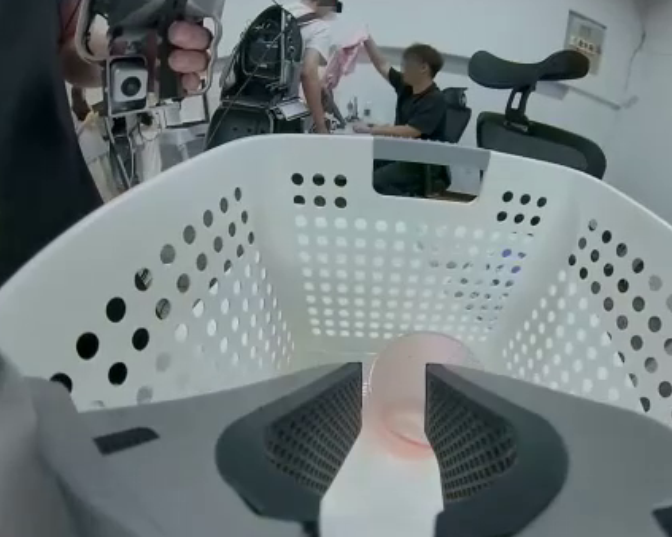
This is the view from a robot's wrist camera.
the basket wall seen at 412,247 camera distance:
18.8 centimetres.
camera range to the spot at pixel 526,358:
18.3 centimetres.
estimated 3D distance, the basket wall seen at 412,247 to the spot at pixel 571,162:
63.4 centimetres.
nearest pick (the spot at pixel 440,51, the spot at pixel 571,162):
The spot at pixel 571,162.
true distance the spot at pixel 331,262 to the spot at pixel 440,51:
254.2 centimetres.
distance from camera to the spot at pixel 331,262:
21.1 centimetres.
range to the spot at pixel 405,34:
153.7 centimetres.
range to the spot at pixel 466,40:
139.3 centimetres.
